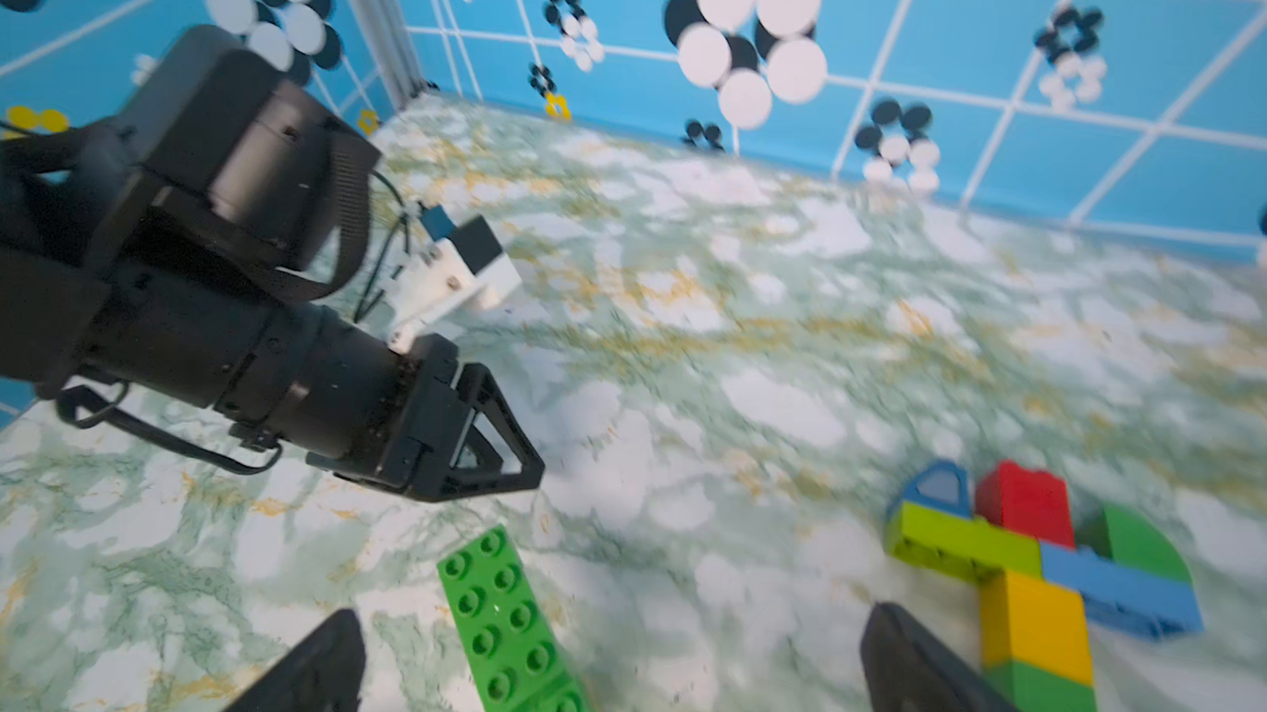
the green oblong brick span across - 1.2 in
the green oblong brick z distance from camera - 7.5 in
